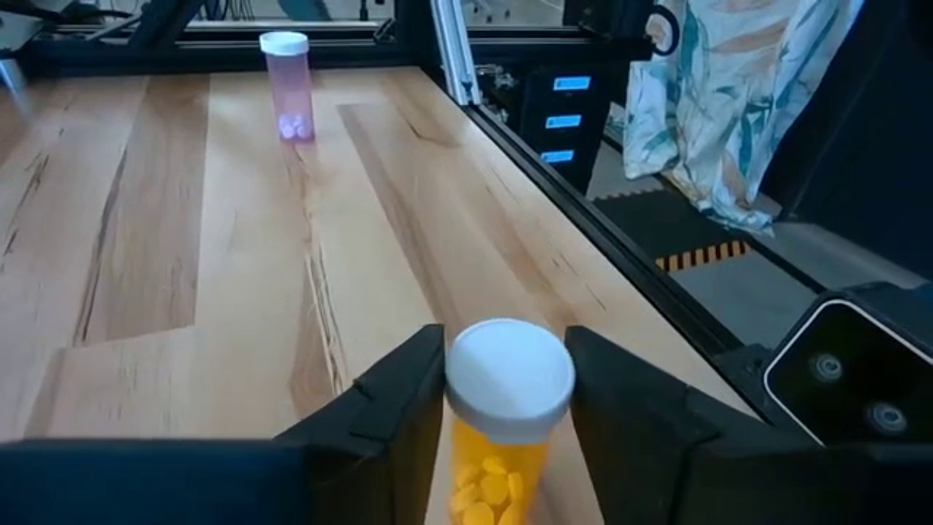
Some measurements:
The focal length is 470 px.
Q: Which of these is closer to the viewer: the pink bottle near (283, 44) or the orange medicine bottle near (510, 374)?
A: orange medicine bottle
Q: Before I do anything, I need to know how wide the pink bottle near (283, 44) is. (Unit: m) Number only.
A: 0.022
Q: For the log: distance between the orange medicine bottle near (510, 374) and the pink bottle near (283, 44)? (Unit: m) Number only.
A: 0.260
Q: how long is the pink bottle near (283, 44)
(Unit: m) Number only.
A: 0.063
